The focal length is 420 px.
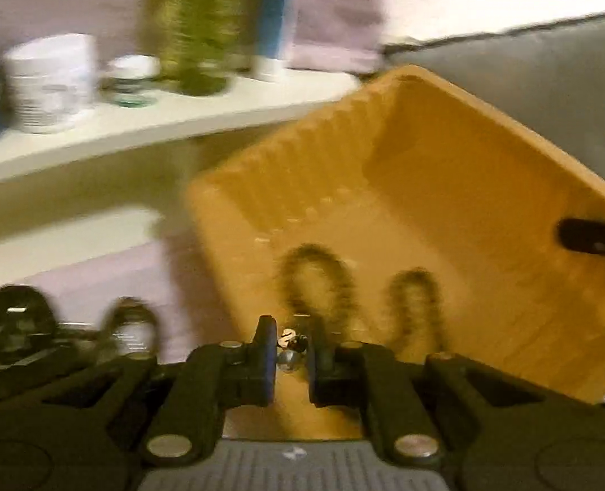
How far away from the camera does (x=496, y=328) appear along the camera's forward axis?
23.6 centimetres

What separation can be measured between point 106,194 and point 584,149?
0.425 metres

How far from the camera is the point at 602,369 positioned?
0.501 feet

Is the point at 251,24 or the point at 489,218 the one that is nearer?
the point at 489,218

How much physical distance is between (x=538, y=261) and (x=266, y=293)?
0.591 ft

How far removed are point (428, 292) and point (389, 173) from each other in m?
0.117

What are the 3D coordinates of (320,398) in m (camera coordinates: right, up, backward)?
(0.005, -0.038, -0.099)

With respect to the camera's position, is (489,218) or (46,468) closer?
(46,468)

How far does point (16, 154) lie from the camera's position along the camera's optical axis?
225mm

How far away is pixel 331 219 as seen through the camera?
1.073ft

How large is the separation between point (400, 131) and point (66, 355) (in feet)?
0.964

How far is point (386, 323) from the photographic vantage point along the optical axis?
26.0 centimetres

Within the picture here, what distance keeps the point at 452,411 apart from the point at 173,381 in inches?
2.31

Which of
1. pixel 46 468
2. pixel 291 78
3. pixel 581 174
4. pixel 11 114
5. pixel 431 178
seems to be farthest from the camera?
pixel 291 78

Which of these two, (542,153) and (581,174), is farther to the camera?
(542,153)

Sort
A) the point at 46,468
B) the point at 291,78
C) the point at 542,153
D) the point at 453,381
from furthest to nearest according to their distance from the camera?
1. the point at 291,78
2. the point at 542,153
3. the point at 453,381
4. the point at 46,468

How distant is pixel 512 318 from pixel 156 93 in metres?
0.304

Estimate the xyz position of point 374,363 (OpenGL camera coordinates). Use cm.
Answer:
(1.6, -2.7, -9.3)

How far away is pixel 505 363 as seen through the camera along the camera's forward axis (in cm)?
21.9

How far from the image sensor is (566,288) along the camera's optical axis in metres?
0.230

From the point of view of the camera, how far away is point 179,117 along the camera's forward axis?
279mm

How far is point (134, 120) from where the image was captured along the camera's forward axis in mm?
269

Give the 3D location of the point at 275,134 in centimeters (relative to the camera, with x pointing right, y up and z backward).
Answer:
(-2.1, 8.6, -31.9)
